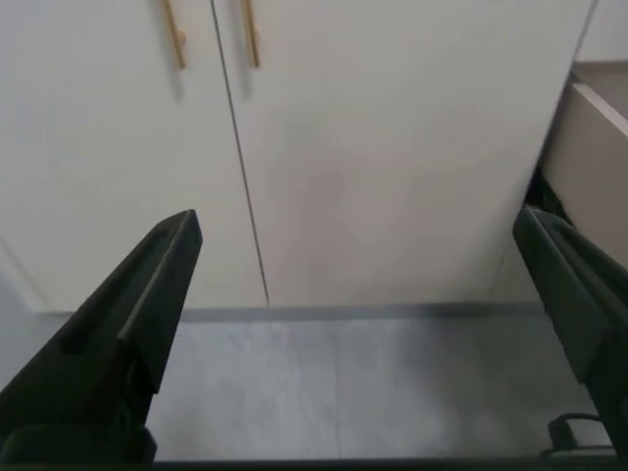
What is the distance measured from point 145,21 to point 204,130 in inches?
5.32

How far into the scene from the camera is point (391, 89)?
507 millimetres

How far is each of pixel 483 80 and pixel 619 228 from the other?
227 mm

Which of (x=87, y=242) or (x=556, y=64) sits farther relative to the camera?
(x=87, y=242)

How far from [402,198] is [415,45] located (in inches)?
8.51

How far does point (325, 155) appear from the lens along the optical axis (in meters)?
0.569

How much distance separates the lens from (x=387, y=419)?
72.8 centimetres

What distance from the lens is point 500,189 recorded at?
604 mm

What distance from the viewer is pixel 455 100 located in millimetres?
514

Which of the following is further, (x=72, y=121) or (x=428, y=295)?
(x=428, y=295)

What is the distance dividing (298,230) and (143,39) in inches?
12.86

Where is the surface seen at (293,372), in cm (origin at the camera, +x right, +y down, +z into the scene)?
(-3.8, 26.2, 80.9)

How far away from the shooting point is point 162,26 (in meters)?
0.458

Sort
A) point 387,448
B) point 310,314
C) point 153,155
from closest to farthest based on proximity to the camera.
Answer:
1. point 153,155
2. point 387,448
3. point 310,314

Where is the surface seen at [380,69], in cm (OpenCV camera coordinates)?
(7.8, -19.3, 49.0)

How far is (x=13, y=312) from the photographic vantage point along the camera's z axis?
0.737m

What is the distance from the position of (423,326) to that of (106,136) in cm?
66.9

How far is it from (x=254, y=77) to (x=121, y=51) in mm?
148

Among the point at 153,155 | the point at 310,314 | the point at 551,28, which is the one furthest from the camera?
the point at 310,314

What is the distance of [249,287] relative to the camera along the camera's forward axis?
751mm

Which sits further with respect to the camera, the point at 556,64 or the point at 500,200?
the point at 500,200

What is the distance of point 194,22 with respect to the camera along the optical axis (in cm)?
45.7

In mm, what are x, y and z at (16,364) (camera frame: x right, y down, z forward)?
(-511, 222, 732)
